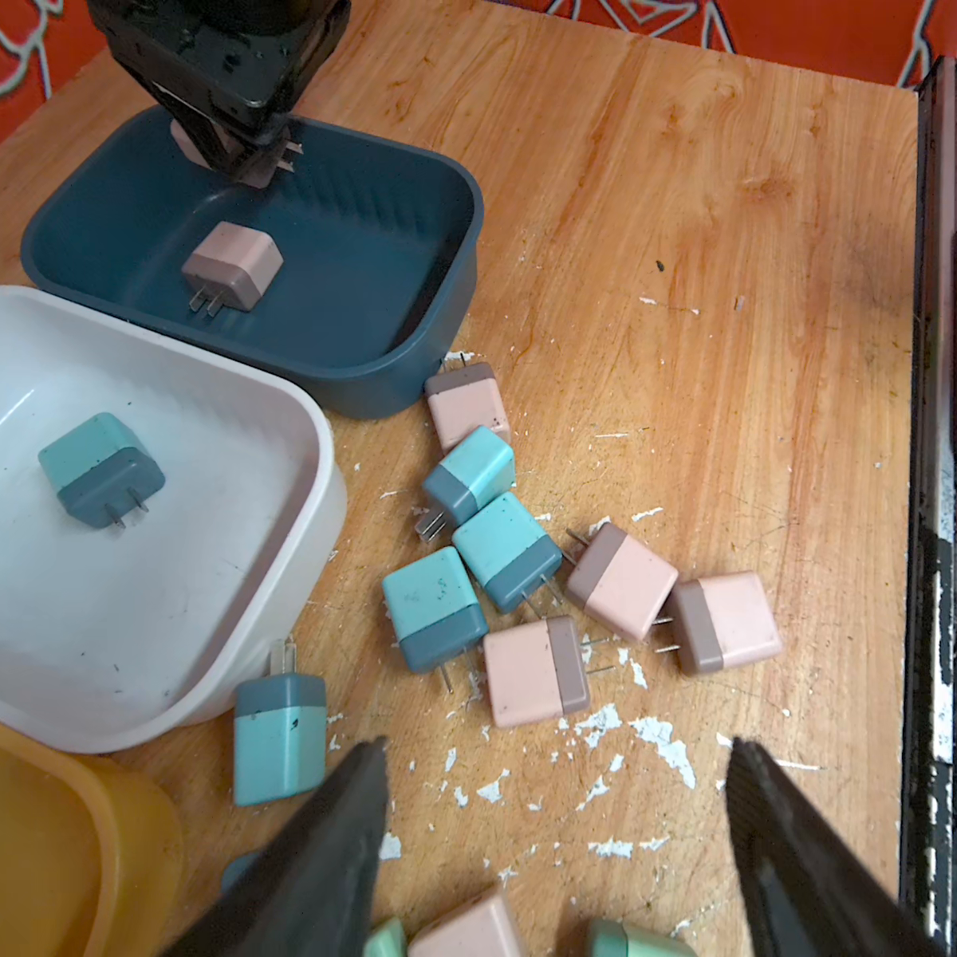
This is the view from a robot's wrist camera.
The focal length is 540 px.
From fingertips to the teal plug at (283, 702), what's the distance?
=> 18.1cm
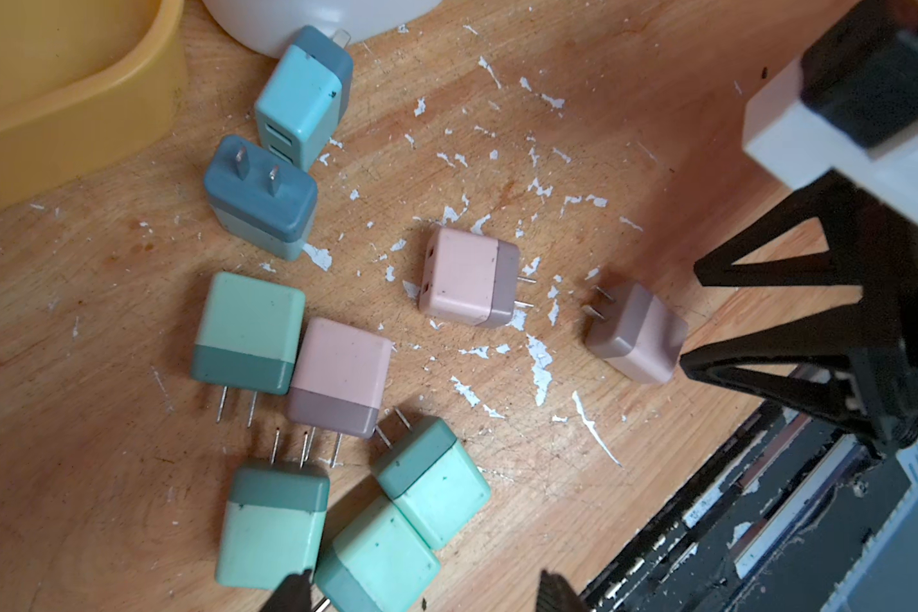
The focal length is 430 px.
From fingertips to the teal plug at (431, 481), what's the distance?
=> 10.6cm
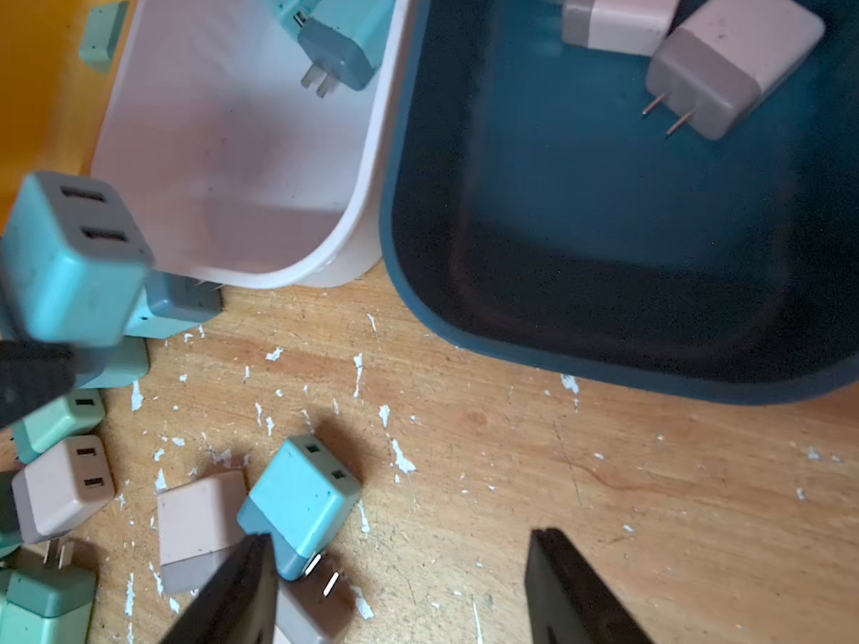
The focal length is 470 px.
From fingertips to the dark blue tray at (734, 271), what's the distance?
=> 17.8cm
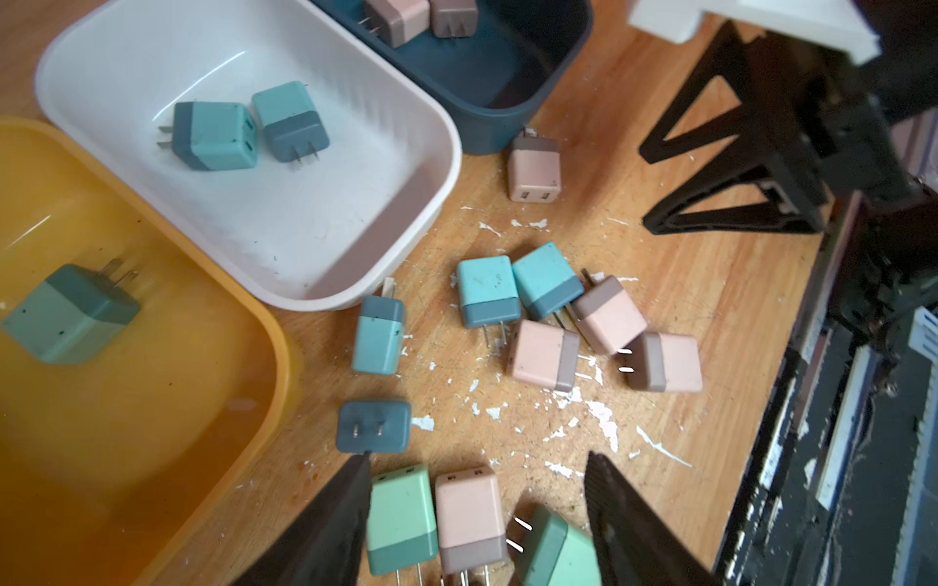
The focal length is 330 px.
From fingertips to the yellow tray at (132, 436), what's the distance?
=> 25.0cm
